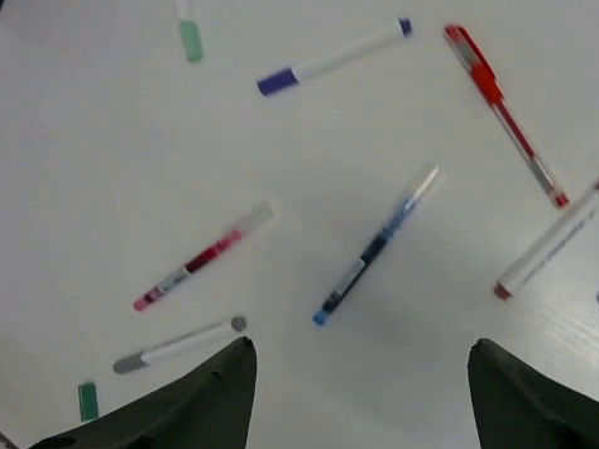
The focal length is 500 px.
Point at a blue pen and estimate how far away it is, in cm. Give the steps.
Location: (417, 187)
Opposite edges: (317, 324), (434, 165)
Size in pixels = sqrt((434 - 317)^2 + (324 - 165)^2) = 197 px
Real size: about 14.1 cm
Depth = focal length * real size / size in pixels = 500 * 14.1 / 197 = 35.8 cm
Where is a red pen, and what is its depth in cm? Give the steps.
Location: (465, 48)
Opposite edges: (450, 24), (566, 205)
Size in pixels = sqrt((566 - 450)^2 + (205 - 24)^2) = 215 px
Real size: about 14.9 cm
Depth = focal length * real size / size in pixels = 500 * 14.9 / 215 = 34.7 cm
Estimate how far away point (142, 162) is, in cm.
41.2
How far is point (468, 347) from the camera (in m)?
0.341
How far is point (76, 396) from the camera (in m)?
0.422
